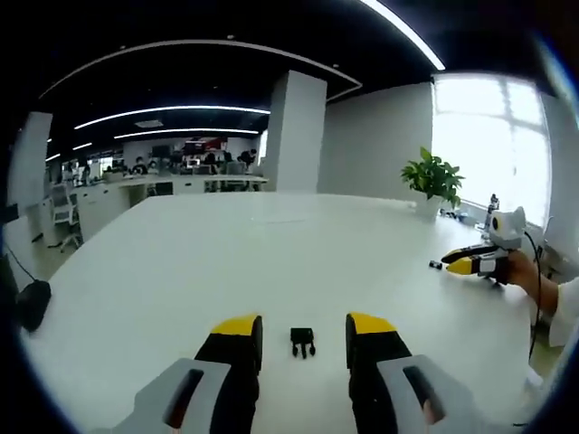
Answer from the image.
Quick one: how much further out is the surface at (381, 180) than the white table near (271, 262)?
245.8 centimeters
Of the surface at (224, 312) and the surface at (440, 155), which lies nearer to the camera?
the surface at (224, 312)
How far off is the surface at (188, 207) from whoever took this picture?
59.4 centimeters
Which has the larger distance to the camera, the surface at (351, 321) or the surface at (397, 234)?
the surface at (397, 234)
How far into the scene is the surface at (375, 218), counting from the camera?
68.9 centimeters
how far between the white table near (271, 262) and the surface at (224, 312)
12.8 centimeters
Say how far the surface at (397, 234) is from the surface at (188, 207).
68.6 centimeters
